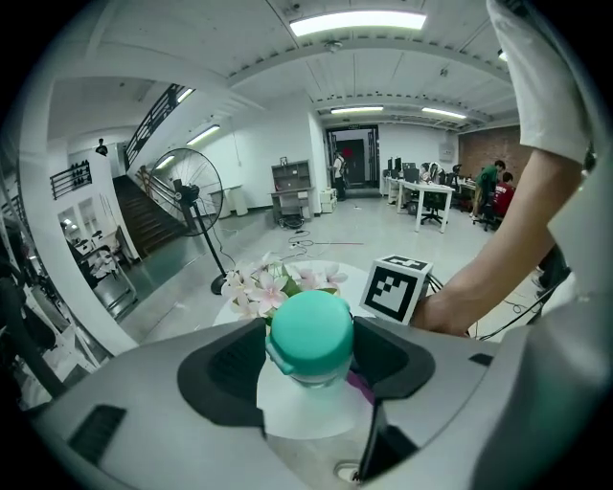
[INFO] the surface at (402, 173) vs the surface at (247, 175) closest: surface at (402, 173)
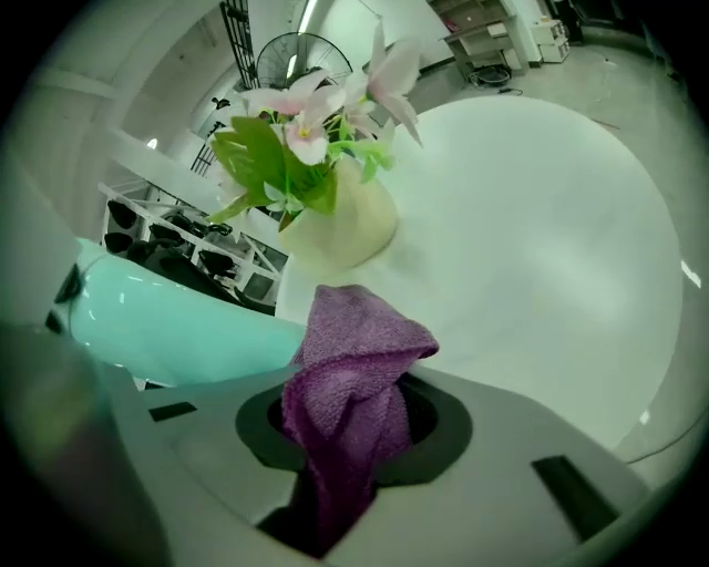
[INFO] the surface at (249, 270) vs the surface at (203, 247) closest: surface at (203, 247)
